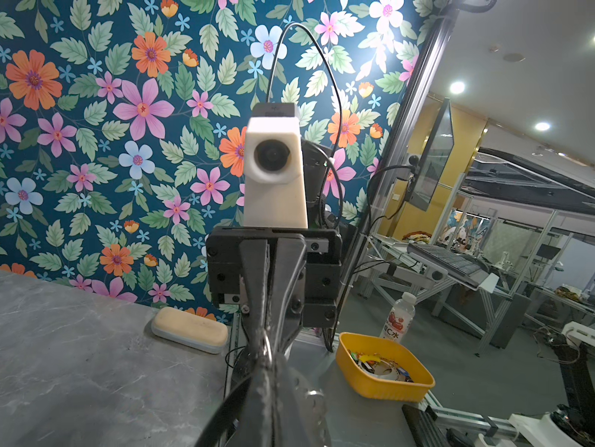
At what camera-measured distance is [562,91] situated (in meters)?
2.73

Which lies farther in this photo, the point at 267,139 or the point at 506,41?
the point at 506,41

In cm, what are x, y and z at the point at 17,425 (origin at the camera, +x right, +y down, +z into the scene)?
(-39.1, 26.5, 30.7)

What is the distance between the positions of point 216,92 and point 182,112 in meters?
0.10

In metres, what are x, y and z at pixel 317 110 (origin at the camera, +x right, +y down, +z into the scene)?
(0.048, -0.273, 0.659)

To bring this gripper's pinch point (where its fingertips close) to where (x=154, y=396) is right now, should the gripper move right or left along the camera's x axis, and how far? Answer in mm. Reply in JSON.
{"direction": "left", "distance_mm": 246}

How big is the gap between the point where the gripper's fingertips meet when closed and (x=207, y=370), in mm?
521

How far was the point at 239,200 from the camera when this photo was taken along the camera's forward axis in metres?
0.68

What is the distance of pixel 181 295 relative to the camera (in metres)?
0.71

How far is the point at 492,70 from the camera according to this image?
2625 millimetres

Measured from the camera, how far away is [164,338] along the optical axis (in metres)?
0.54

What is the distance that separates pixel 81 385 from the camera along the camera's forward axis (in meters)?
0.39

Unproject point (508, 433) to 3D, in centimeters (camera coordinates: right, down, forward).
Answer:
(53.9, 50.3, 69.3)

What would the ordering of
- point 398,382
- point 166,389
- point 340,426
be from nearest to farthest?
1. point 166,389
2. point 340,426
3. point 398,382

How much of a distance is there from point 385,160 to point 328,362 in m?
0.54

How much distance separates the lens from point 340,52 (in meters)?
0.63

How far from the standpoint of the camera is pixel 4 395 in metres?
0.33

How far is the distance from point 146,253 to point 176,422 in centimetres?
41.8

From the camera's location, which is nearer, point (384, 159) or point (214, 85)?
point (214, 85)

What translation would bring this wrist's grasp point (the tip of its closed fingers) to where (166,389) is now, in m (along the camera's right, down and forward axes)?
(-0.235, 0.238, 0.349)

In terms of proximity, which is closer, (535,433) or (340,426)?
(340,426)

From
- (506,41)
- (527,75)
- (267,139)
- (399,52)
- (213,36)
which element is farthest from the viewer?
(527,75)

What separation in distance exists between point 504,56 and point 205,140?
2981 millimetres

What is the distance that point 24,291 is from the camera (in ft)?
1.67

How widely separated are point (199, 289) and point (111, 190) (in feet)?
1.13

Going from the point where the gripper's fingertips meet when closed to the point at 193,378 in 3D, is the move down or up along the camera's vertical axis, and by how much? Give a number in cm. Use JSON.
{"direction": "down", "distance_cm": 24.3}

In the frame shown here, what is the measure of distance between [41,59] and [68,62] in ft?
0.20
